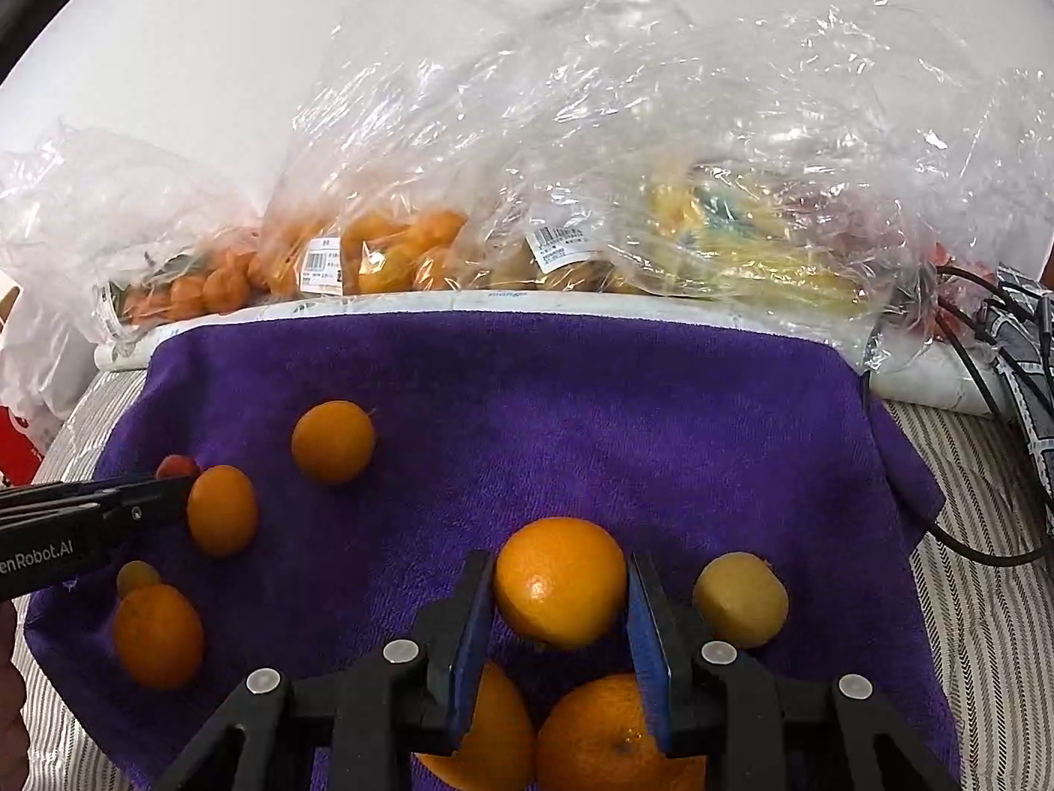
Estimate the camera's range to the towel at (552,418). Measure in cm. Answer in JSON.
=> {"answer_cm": 18.2}
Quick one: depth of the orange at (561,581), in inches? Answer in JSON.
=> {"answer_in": 4.0}
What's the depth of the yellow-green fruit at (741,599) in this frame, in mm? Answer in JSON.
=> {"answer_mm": 111}
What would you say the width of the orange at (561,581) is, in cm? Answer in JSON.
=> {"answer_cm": 3.2}
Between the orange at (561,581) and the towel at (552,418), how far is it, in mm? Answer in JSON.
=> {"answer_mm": 90}
